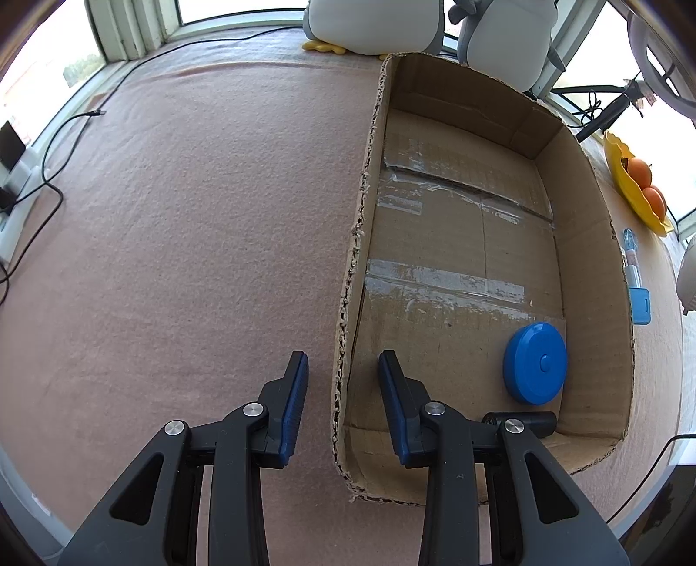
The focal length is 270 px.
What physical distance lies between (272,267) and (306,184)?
0.061m

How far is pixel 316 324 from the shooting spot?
0.458 feet

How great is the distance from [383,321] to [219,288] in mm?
92

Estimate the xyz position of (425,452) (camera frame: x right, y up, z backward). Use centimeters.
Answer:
(2.4, -4.7, -6.5)

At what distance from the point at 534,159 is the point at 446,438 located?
0.890 ft

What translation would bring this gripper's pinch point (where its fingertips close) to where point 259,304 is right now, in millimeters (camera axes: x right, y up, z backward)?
(-44, 27, -9)

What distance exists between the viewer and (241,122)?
0.594 ft

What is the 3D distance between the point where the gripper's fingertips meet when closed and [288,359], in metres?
0.027

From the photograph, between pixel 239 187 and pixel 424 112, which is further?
pixel 424 112

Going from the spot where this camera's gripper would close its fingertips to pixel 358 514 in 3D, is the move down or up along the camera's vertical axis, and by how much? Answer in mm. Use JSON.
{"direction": "down", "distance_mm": 88}

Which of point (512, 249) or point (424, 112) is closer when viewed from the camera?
point (512, 249)

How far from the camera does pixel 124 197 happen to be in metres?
0.152

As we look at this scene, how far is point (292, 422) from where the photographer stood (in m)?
0.081

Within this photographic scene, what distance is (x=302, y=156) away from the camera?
173 millimetres

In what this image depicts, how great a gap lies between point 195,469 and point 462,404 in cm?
13.1

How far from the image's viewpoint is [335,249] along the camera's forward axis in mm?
153

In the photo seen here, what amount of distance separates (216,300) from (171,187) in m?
0.099

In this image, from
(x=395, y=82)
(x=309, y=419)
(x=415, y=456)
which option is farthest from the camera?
(x=395, y=82)

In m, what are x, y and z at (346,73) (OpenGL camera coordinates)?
(0.005, 0.228, -0.218)

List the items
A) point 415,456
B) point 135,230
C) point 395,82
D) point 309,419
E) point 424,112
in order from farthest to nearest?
point 424,112 > point 395,82 > point 135,230 > point 309,419 > point 415,456

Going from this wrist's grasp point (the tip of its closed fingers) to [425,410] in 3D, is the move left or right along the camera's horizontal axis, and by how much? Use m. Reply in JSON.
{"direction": "right", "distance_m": 0.027}

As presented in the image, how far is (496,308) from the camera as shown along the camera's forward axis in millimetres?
147

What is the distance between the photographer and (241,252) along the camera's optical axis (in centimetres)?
14.7

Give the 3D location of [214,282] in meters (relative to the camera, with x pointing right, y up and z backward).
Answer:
(-0.072, 0.004, -0.141)

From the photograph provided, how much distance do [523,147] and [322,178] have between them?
7.86 inches

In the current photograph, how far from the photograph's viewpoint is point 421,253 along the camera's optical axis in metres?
0.152

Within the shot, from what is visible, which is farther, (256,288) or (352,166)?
(352,166)
